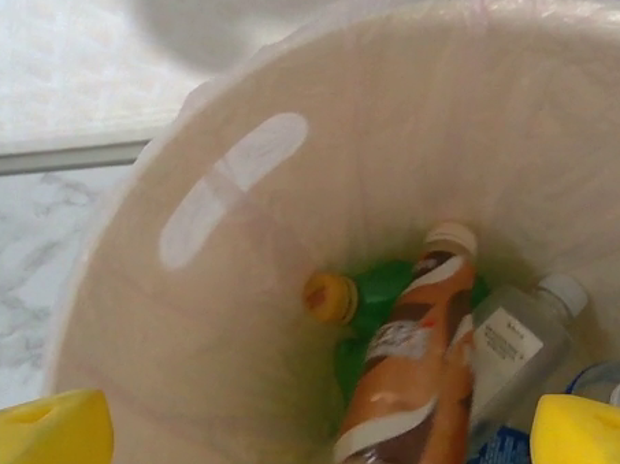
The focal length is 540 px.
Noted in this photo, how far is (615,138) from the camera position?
0.736ft

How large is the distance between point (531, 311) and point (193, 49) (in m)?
0.358

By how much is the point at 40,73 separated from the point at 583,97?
0.508 meters

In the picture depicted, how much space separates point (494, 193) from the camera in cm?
30.2

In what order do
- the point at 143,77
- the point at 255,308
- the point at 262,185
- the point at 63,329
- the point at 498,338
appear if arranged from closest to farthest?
the point at 63,329, the point at 262,185, the point at 255,308, the point at 498,338, the point at 143,77

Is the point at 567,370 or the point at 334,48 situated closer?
the point at 334,48

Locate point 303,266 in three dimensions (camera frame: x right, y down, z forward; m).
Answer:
(-0.004, 0.020, 0.316)

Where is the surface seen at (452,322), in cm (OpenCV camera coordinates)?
(7.5, 4.8, 28.4)

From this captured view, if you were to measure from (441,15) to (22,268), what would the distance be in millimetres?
551

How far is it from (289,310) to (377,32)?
17.4cm

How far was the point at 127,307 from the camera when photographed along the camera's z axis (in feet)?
0.679

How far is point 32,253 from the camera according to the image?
23.63 inches

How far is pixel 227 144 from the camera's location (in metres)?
0.222

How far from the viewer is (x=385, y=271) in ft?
1.159

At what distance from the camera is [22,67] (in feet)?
1.733

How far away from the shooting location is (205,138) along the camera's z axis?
0.213m

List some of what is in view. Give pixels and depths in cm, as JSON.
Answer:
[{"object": "bin", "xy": [223, 223], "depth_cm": 24.5}]

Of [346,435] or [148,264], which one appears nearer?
[148,264]
